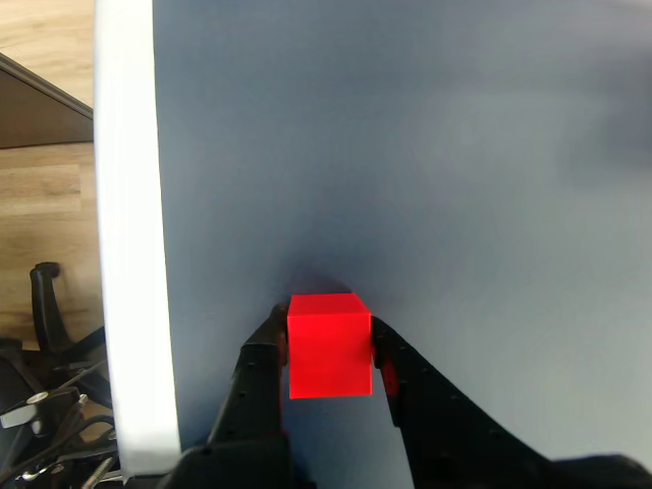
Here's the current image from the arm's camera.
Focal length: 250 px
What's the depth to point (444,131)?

about 0.174 m

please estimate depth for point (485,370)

about 0.175 m

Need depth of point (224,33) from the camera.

about 0.170 m

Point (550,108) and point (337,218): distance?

about 0.171 m

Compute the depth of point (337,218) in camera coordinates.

about 0.173 m

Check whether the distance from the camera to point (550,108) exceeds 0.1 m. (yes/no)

yes

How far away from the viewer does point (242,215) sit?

about 0.171 m

